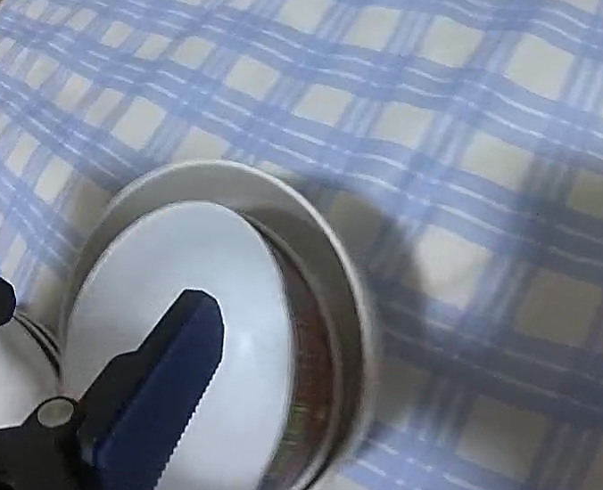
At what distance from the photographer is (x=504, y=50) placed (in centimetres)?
24.3

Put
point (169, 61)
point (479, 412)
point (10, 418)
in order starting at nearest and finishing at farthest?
point (479, 412) < point (10, 418) < point (169, 61)

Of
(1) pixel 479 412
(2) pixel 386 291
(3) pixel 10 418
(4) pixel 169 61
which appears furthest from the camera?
(4) pixel 169 61

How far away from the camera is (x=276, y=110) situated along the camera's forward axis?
0.947 feet

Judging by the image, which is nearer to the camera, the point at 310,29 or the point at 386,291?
the point at 386,291

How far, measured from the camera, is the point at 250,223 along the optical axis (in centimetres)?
17.4

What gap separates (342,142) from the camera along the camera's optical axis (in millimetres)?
263

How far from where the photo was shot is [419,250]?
9.02 inches

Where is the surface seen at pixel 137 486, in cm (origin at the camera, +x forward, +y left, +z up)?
(8.3, 2.9, -4.0)

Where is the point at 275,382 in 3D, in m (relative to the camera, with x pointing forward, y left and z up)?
(0.154, 0.009, -0.039)

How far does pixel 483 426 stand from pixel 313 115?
17.1cm

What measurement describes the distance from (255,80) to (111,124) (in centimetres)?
10.0

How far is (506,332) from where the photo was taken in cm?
20.2

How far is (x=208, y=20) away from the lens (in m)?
0.331

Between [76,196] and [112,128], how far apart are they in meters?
0.047

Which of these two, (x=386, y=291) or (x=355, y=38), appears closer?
(x=386, y=291)

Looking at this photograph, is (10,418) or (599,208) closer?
(599,208)

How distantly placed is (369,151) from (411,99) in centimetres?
3.3

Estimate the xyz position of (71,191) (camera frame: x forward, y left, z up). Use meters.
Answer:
(0.319, 0.144, 0.027)

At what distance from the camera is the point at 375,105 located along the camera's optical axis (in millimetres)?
264

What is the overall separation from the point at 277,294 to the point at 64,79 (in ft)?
1.007

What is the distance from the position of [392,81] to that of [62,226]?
0.693ft

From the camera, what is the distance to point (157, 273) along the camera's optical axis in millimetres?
200
